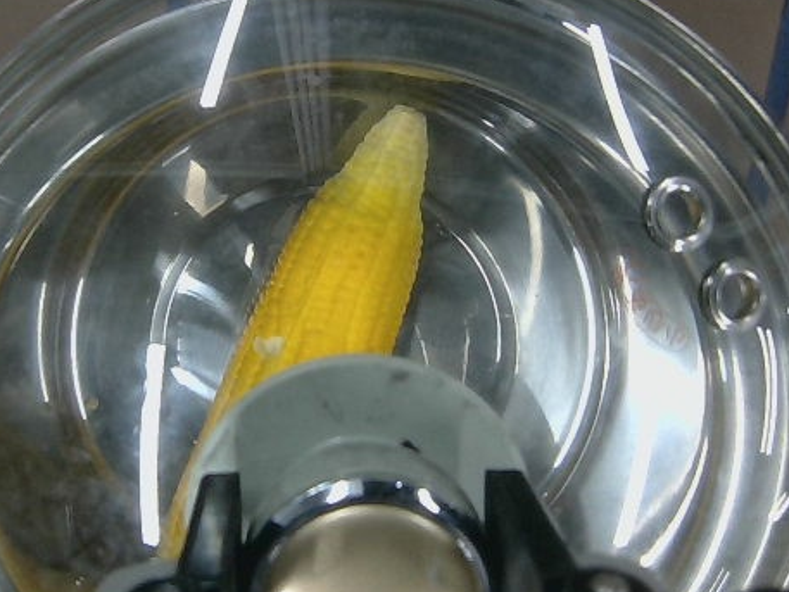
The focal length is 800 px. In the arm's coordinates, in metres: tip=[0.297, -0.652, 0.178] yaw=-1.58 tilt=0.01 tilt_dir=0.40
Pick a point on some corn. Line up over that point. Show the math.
Corn: pixel (335, 296)
Going straight down, the gripper lands at: (361, 515)
Error right in the picture ≈ -0.001 m
Error up in the picture ≈ 0.028 m
Picture right, in the arm's axes = (cos(yaw), sin(yaw)) = (cos(-1.58), sin(-1.58)) = (-0.009, -1.000)
Picture up, in the arm's axes = (-sin(yaw), cos(yaw)) = (1.000, -0.009)
Move = error right × picture right + error up × picture up = -0.001 × (-0.009, -1.000) + 0.028 × (1.000, -0.009) = (0.028, 0.001) m
New position = tip + move = (0.297, -0.652) + (0.028, 0.001) = (0.325, -0.651) m
Distance to move = √(0.028² + 0.001²) = 0.028 m
Lined up before moving (within 0.02 m)? 0.028 ≥ 0.02, so no
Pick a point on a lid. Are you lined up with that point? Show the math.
Lid: pixel (580, 308)
Going straight down, the gripper lands at: (361, 515)
Error right in the picture ≈ 0.084 m
Error up in the picture ≈ 0.016 m
Picture right, in the arm's axes = (cos(yaw), sin(yaw)) = (cos(-1.58), sin(-1.58)) = (-0.009, -1.000)
Picture up, in the arm's axes = (-sin(yaw), cos(yaw)) = (1.000, -0.009)
Move = error right × picture right + error up × picture up = 0.084 × (-0.009, -1.000) + 0.016 × (1.000, -0.009) = (0.015, -0.084) m
New position = tip + move = (0.297, -0.652) + (0.015, -0.084) = (0.312, -0.736) m
Distance to move = √(0.015² + (-0.084)²) = 0.085 m
Lined up (within 0.02 m)? 0.085 ≥ 0.02, so no
